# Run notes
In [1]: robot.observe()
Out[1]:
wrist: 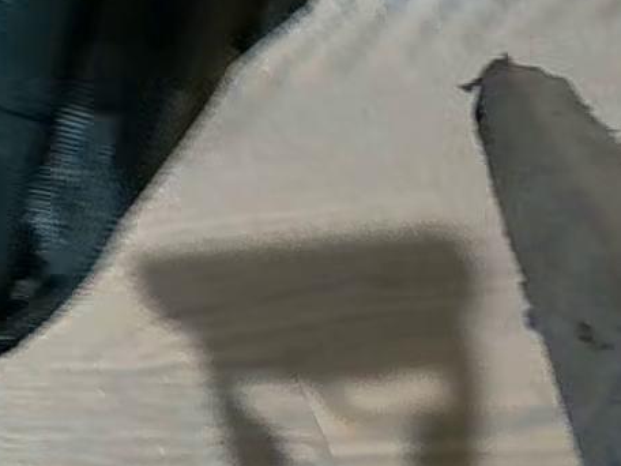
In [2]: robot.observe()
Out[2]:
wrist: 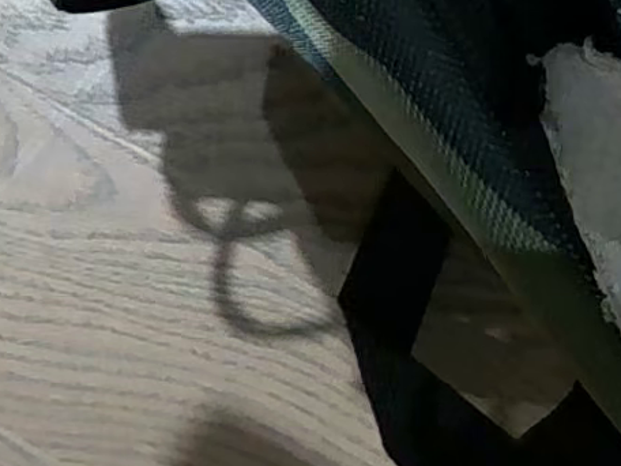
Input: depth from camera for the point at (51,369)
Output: 31.0 cm
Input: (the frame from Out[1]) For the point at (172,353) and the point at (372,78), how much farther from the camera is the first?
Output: 11.1 cm
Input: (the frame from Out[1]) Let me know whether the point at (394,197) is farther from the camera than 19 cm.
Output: yes
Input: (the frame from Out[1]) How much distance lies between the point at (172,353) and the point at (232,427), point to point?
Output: 5.4 cm
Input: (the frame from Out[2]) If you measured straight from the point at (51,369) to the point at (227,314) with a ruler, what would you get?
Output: 7.0 cm
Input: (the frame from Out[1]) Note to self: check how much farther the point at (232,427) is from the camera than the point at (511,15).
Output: 16.1 cm
